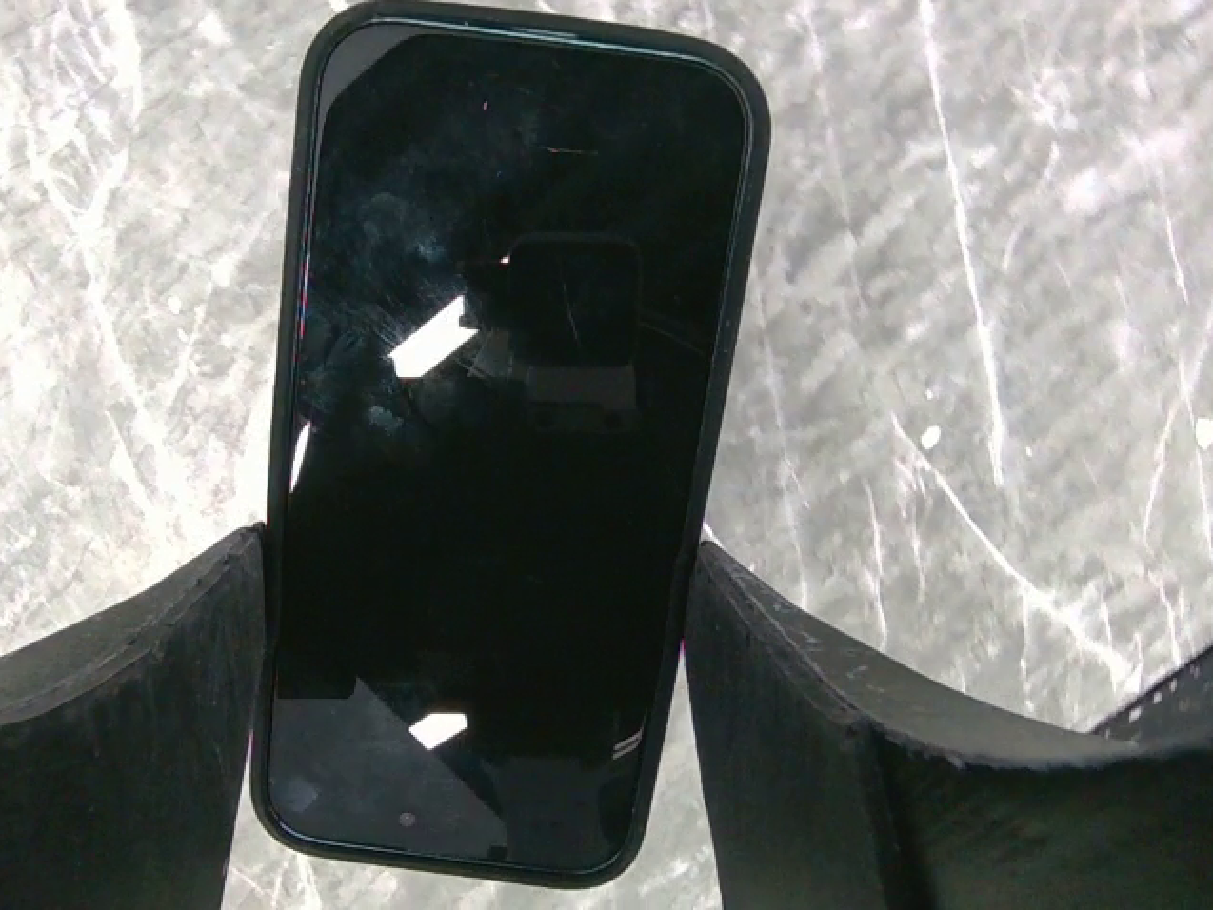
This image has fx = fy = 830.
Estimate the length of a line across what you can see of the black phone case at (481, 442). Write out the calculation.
Physical size ≈ 7.3 cm
Edge pixels: (273, 416), (711, 471)
Apparent size = √((711 − 273)² + (471 − 416)²) = 441 px
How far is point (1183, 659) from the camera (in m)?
0.310
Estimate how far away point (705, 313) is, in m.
0.132
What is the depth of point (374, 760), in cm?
14.6
